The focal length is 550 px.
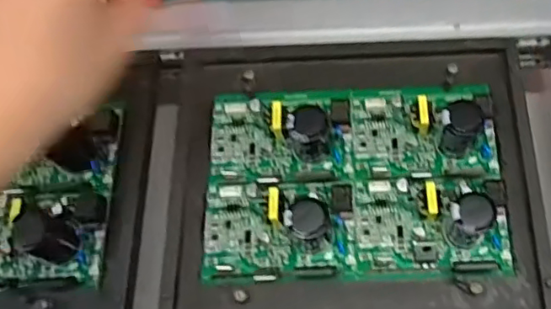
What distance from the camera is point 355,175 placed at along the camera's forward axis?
409mm

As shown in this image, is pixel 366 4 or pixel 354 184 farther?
pixel 366 4

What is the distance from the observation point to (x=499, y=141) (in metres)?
0.403

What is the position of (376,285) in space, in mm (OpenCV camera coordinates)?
(71, 91, 374)

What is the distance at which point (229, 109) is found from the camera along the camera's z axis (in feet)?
1.464

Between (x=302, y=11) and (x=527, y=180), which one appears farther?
(x=302, y=11)

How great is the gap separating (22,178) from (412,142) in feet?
0.979

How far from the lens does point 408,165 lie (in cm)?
40.7

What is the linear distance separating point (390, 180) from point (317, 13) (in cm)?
17.6

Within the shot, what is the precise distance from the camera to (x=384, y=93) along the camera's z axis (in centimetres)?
43.3

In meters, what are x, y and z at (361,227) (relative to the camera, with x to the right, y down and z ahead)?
(0.063, 0.053, 0.392)

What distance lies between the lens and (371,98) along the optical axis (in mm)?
428

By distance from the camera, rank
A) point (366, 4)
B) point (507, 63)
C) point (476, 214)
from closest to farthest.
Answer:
point (476, 214) < point (507, 63) < point (366, 4)

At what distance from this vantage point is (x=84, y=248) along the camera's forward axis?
0.417 m

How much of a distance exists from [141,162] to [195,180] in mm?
46

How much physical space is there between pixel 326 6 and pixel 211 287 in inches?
10.32

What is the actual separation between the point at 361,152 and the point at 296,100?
68mm

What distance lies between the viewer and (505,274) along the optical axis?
36.2 centimetres

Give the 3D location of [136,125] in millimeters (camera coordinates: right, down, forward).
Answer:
(-106, -22, 449)

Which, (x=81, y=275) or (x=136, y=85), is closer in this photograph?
(x=81, y=275)

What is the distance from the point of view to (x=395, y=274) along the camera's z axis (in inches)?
14.73

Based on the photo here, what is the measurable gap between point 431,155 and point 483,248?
0.264 feet

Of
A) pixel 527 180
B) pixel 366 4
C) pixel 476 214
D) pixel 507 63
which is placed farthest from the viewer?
pixel 366 4
